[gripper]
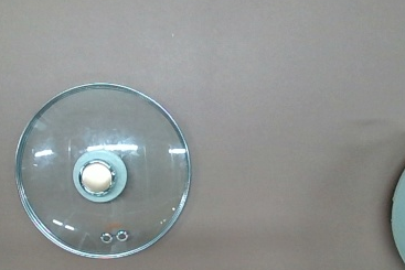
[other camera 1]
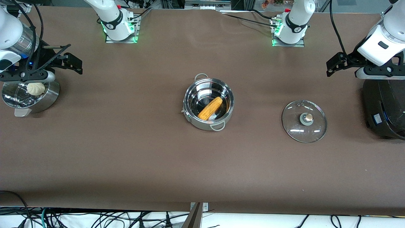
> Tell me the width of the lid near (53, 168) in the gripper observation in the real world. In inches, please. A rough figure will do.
About 9 in.
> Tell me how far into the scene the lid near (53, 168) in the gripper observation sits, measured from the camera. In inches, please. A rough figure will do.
About 23 in.
